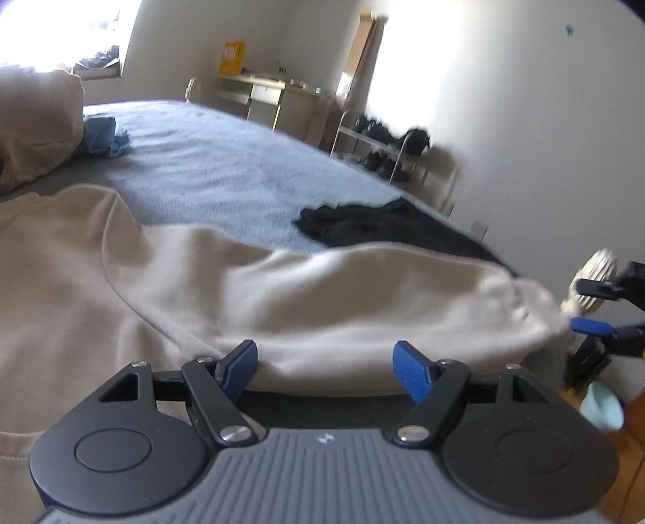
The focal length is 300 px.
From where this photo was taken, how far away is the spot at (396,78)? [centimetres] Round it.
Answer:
145 cm
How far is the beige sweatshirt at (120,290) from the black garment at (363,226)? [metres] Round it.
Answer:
0.28 m
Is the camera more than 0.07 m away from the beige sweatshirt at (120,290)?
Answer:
yes
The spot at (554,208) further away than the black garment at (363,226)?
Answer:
yes
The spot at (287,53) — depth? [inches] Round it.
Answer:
73 in
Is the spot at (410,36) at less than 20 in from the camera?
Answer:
no
